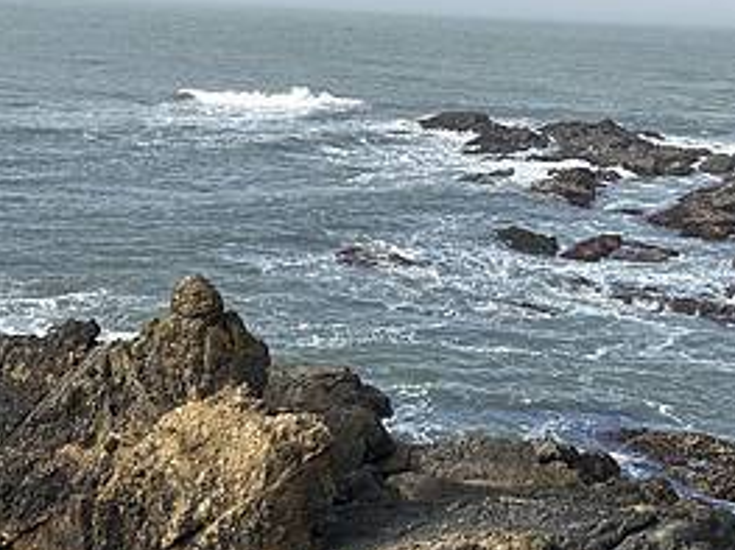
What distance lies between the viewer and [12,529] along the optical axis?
19.2 m

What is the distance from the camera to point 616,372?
37.1 metres

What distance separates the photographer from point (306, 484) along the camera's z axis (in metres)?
18.3

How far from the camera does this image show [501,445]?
90.0ft

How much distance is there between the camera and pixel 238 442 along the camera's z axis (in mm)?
18786

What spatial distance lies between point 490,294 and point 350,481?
2414cm

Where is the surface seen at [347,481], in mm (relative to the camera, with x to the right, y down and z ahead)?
(-305, 3354, 21140)

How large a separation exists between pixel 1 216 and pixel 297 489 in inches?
1479

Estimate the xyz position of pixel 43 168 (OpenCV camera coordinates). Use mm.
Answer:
(-15996, -5288, 63876)

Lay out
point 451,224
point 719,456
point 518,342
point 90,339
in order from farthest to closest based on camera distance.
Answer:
point 451,224
point 518,342
point 719,456
point 90,339

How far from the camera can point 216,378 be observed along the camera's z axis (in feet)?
71.2

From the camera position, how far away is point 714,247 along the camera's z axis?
5344 centimetres

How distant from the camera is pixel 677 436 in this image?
31841 mm

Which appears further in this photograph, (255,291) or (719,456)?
(255,291)

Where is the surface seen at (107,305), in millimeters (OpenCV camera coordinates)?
(-8308, 956, 41618)

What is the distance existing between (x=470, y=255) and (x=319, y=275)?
22.3 ft

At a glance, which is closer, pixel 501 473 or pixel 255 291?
pixel 501 473

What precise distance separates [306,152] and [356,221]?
794 inches

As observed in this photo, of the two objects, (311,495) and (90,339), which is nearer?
(311,495)

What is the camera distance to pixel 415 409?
33.8m

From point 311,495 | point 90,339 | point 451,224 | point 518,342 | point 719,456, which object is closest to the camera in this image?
point 311,495

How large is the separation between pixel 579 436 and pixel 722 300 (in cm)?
1482

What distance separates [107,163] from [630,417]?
1571 inches
